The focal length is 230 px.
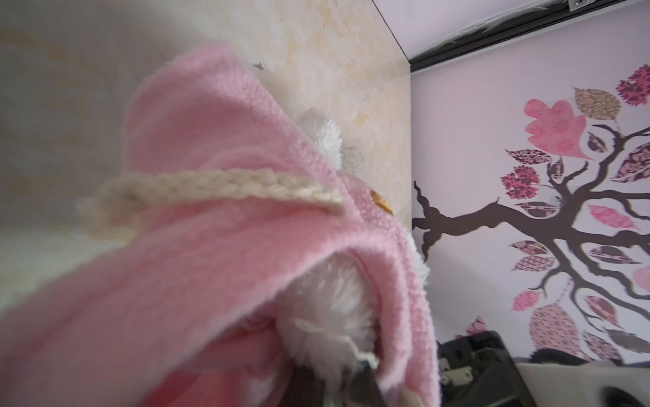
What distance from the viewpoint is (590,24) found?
0.546 m

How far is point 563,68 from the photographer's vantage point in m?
0.571

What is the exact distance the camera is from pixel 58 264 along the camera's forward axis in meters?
0.139

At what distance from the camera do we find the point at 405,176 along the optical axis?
0.661m

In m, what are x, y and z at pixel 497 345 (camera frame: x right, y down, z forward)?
(0.139, 0.118, 0.188)

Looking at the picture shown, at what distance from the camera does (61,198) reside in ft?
0.460

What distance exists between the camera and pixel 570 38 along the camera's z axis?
56.6 centimetres

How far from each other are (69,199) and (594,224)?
87.0 centimetres

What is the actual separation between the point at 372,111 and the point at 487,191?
42.4 centimetres

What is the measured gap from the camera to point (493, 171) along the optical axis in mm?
647

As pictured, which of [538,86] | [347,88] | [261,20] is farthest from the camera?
[538,86]

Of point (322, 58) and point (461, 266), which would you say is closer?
point (322, 58)

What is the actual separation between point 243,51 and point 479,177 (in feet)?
2.253

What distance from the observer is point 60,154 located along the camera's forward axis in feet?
0.461

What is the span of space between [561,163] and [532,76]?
0.231 m

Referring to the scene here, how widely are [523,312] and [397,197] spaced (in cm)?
43.0

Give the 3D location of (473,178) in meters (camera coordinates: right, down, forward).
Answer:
(0.428, -0.042, 0.675)

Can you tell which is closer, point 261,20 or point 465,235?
point 261,20

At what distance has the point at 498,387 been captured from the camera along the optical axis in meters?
0.157

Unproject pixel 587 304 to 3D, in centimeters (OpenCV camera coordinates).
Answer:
(59.9, 24.1, 52.6)

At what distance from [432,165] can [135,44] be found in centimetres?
75.2

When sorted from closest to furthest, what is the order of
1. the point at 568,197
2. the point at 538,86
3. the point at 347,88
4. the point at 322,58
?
the point at 322,58 → the point at 347,88 → the point at 568,197 → the point at 538,86

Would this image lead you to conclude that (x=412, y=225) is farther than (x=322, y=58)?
Yes
